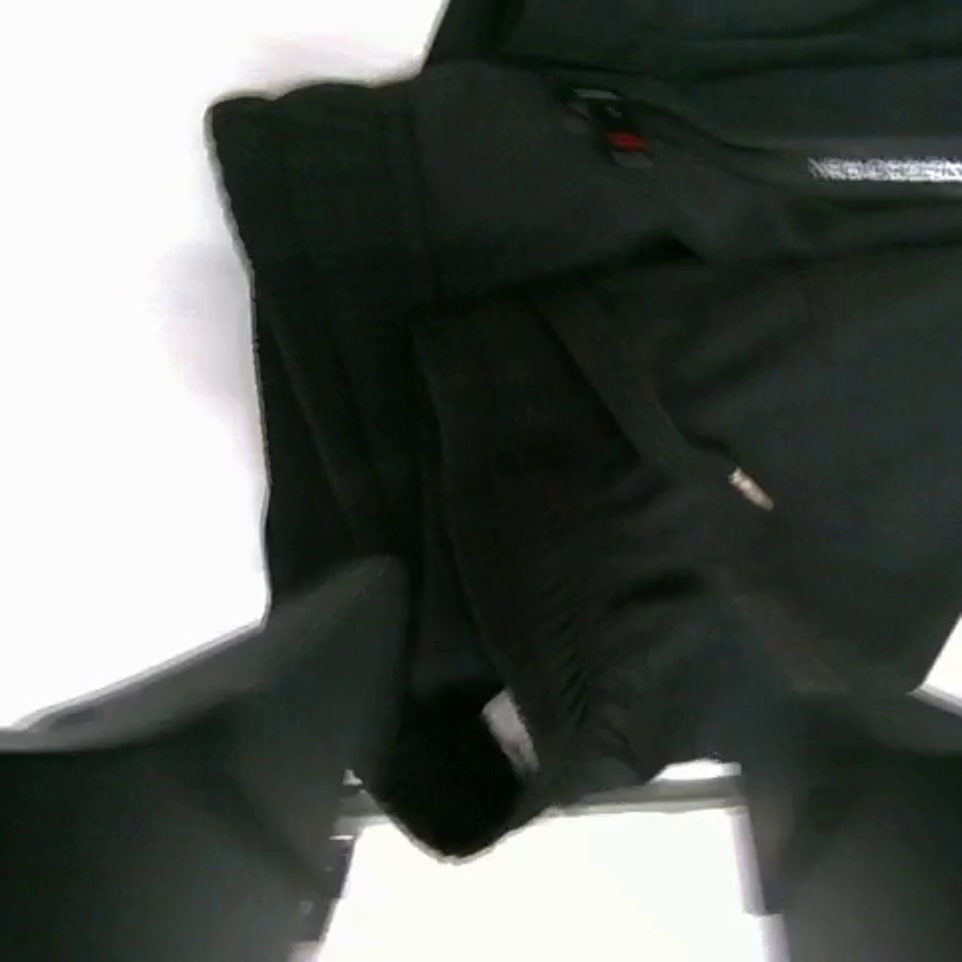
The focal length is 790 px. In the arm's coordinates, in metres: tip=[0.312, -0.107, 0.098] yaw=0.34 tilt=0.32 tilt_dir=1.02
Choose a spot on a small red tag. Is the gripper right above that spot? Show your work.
Small red tag: at (628, 141)
Where the gripper would land: (496, 416)
Error right in the picture ~ 0.033 m
Error up in the picture ~ 0.059 m
Picture right, in the arm's axes = (cos(yaw), sin(yaw)) = (cos(0.34), sin(0.34)) = (0.943, 0.333)
Picture up, in the arm's axes = (-sin(yaw), cos(yaw)) = (-0.333, 0.943)
Move = error right * picture right + error up * picture up = 0.033 * (0.943, 0.333) + 0.059 * (-0.333, 0.943) = (0.011, 0.067) m
New position = tip + move = (0.312, -0.107) + (0.011, 0.067) = (0.323, -0.040) m
Distance to move = sqrt(0.011**2 + 0.067**2) = 0.068 m
Lined up (within 0.02 m)? 0.068 >= 0.02, so no
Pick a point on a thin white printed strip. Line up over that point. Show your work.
Thin white printed strip: at (900, 169)
Where the gripper would land: (496, 416)
Error right in the picture ~ 0.098 m
Error up in the picture ~ 0.050 m
Picture right, in the arm's axes = (cos(yaw), sin(yaw)) = (cos(0.34), sin(0.34)) = (0.943, 0.333)
Picture up, in the arm's axes = (-sin(yaw), cos(yaw)) = (-0.333, 0.943)
Move = error right * picture right + error up * picture up = 0.098 * (0.943, 0.333) + 0.050 * (-0.333, 0.943) = (0.076, 0.080) m
New position = tip + move = (0.312, -0.107) + (0.076, 0.080) = (0.388, -0.027) m
Distance to move = sqrt(0.076**2 + 0.080**2) = 0.110 m
Lined up already (within 0.02 m)? 0.110 >= 0.02, so no
